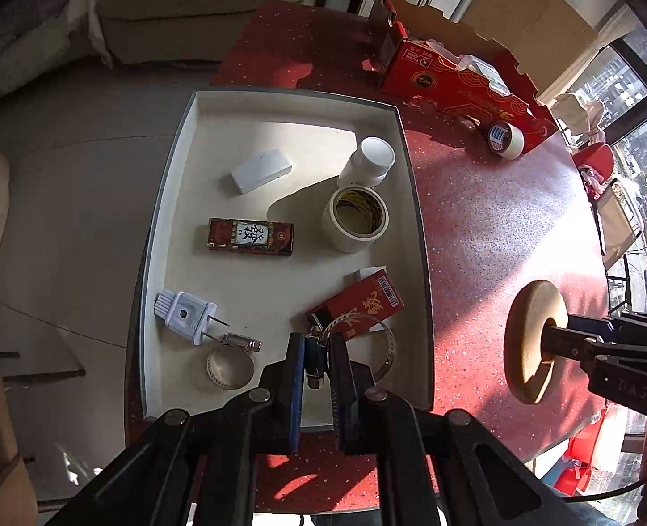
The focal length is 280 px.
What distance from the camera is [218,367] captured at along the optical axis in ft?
0.595

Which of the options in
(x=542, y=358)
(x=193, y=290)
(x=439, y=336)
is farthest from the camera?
(x=439, y=336)

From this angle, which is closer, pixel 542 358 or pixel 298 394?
pixel 298 394

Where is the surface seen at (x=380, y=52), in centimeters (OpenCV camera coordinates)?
(8.1, -28.8, 28.8)

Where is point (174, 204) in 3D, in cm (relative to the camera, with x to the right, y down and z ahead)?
(-12.4, -5.0, 20.1)

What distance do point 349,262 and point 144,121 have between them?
1086 millimetres

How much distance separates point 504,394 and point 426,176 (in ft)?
0.848

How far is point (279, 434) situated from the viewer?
65mm

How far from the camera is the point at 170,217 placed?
19.8 centimetres

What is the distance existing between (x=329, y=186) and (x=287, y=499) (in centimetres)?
27.7

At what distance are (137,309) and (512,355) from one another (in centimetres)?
26.7

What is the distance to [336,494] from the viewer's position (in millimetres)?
172

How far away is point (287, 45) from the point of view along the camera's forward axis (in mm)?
302

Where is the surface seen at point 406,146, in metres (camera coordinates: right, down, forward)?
(0.079, -0.110, 0.234)

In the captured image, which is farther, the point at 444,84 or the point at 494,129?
the point at 494,129

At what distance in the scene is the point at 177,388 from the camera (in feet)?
0.556

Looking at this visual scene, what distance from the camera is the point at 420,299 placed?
8.26 inches

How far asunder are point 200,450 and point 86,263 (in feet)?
3.070

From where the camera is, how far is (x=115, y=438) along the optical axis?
52.4 centimetres

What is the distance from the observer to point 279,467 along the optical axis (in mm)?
171

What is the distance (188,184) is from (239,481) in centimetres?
23.0

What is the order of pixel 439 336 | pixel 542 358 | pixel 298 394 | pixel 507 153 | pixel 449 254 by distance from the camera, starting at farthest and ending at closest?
pixel 507 153
pixel 449 254
pixel 439 336
pixel 542 358
pixel 298 394

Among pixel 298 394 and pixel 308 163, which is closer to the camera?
pixel 298 394
